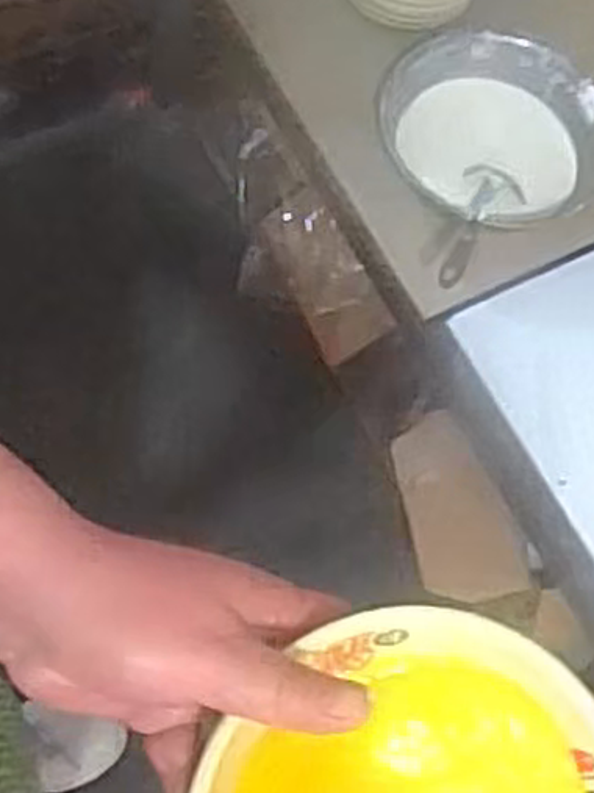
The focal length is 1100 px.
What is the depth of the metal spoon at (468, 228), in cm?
108.2
